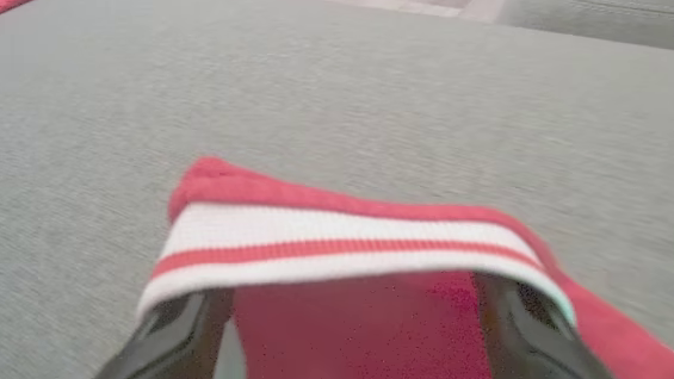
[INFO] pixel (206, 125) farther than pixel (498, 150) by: 4.9cm
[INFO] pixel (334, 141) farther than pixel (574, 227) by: 6.3cm
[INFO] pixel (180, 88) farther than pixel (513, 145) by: 8.5cm
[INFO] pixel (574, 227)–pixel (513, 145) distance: 5.6cm
